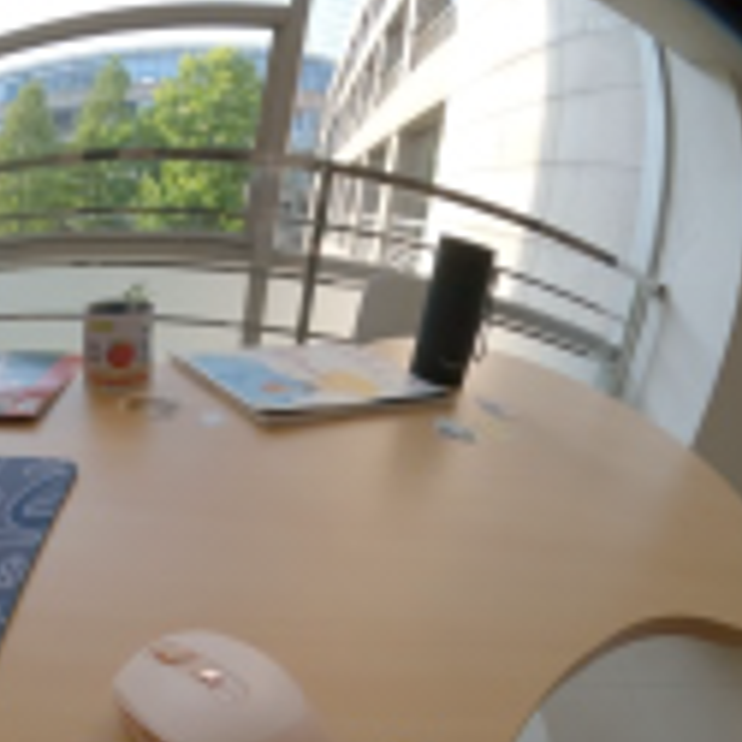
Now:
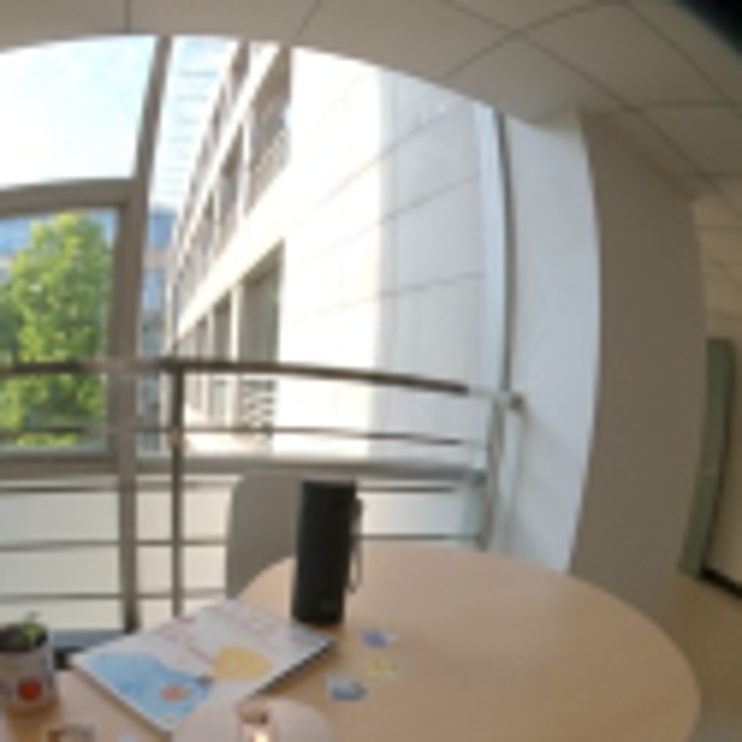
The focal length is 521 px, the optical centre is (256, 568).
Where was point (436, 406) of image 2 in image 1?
[583, 269]
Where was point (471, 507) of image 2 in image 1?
[603, 376]
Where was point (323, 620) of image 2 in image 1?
[442, 379]
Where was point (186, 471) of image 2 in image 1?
[322, 270]
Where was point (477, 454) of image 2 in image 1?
[616, 328]
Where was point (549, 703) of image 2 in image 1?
[659, 520]
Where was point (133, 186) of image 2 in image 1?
[290, 16]
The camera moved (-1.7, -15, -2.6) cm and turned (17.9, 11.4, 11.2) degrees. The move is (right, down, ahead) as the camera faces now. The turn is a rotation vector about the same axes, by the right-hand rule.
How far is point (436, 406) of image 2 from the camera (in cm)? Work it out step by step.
Match in image 1: (583, 269)
Lens distortion: too large to triangulate
Depth by eye: about 229.0 cm
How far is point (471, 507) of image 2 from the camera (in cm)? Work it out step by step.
Match in image 1: (603, 376)
Lens distortion: too large to triangulate
Depth by eye: about 224.5 cm
